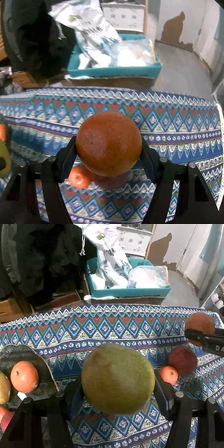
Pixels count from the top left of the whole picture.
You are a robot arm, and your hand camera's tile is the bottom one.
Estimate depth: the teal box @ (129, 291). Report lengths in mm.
416 mm.
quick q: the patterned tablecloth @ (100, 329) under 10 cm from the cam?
No.
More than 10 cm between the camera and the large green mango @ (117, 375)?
No.
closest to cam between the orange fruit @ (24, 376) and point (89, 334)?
The orange fruit @ (24, 376).
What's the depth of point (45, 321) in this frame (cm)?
26.4 cm.
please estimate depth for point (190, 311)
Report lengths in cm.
34.8 cm.
